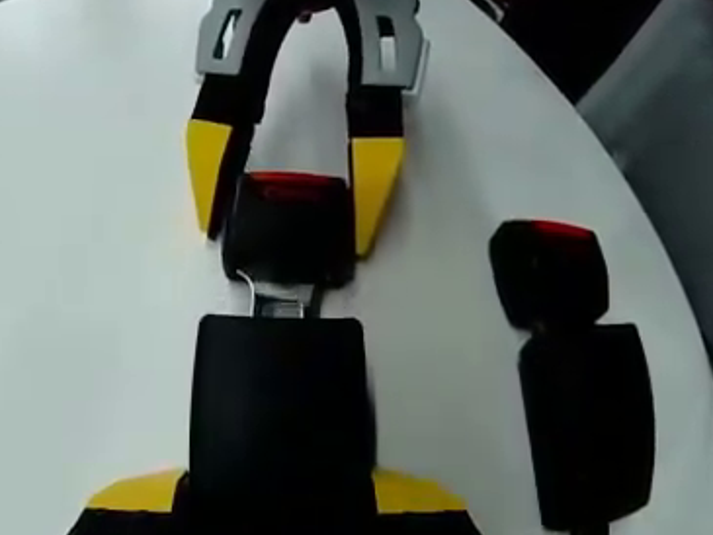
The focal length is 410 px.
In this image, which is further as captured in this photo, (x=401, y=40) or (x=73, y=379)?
(x=401, y=40)

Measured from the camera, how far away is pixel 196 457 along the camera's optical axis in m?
0.091

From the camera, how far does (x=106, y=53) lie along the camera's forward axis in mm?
278

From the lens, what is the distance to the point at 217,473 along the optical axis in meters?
0.090

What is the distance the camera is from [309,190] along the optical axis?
0.159 m

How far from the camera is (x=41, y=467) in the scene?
10.3 cm

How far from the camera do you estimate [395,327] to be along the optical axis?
16.2 cm

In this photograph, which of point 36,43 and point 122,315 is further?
point 36,43

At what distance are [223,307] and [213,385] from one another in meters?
0.057

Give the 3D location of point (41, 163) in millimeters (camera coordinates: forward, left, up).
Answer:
(189, 184, 66)

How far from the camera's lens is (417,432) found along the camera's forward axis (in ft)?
0.454

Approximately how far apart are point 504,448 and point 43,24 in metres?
0.601

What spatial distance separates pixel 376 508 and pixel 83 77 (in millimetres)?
345

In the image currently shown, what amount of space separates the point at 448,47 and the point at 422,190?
21.2cm

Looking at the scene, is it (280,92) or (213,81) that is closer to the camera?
(213,81)

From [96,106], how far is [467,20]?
400mm

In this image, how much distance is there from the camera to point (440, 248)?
0.189 meters

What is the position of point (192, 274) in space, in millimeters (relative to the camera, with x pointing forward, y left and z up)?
(161, 67, -3)

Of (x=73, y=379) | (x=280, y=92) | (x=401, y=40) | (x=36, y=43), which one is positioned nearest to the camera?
(x=73, y=379)

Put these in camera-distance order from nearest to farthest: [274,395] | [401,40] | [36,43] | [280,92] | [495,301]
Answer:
[274,395], [401,40], [495,301], [280,92], [36,43]

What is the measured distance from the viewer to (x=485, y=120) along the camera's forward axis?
267 mm

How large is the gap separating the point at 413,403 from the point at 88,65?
0.347m

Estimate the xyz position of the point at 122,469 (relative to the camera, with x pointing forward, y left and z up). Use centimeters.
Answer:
(11.1, 7.6, -6.9)
